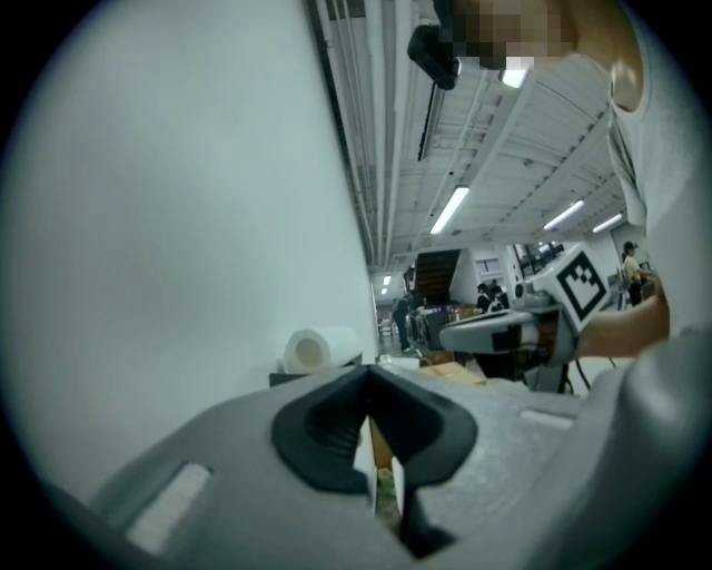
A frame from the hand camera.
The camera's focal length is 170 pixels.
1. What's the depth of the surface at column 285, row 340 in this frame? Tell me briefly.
Close to 20.3 cm.
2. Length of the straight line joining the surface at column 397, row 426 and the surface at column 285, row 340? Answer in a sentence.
They're about 17.6 cm apart.
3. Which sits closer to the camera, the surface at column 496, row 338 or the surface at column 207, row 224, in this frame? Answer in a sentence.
The surface at column 207, row 224 sits closer.
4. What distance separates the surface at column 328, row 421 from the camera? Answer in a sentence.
I'd say 6.5 cm.
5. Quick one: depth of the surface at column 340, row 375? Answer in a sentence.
It's 9.1 cm away.
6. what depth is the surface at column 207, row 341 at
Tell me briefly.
Around 8.9 cm.
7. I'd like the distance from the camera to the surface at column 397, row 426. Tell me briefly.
About 7.3 cm from the camera.
